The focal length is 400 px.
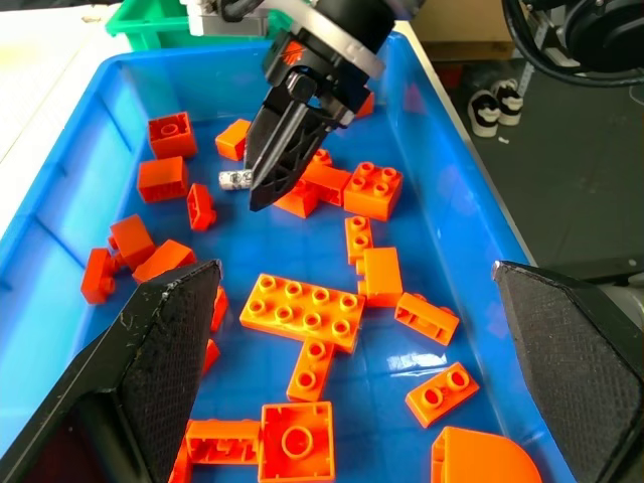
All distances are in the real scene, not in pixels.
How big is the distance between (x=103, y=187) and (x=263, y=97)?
148 millimetres

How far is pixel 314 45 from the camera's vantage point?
206mm

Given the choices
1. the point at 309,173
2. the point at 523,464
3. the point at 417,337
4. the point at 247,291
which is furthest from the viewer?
the point at 309,173

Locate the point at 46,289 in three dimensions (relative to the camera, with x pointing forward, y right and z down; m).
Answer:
(0.196, -0.137, 0.023)

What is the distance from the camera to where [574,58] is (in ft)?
0.776

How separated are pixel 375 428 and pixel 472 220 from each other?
0.109m

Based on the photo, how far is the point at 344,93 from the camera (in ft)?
0.711

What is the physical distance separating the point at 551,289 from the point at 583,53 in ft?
0.737

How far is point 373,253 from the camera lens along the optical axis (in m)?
0.222

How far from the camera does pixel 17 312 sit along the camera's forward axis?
0.578 ft

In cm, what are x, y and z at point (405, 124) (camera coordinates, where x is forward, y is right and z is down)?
(29.2, 6.2, -8.9)

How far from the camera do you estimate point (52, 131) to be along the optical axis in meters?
0.352

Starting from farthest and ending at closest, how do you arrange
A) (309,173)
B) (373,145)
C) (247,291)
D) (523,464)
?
(373,145) → (309,173) → (247,291) → (523,464)

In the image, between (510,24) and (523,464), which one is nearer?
(523,464)

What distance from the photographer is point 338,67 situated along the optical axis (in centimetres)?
20.8

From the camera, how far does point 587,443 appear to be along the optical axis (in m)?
0.066

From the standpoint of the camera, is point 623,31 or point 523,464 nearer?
point 523,464

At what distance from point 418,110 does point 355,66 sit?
0.073m

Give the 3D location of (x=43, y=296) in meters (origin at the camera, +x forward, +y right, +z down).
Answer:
(0.193, -0.136, 0.026)

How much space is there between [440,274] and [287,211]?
0.347ft

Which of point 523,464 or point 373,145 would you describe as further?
point 373,145

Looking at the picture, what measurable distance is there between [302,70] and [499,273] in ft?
0.530

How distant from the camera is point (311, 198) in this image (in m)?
0.259
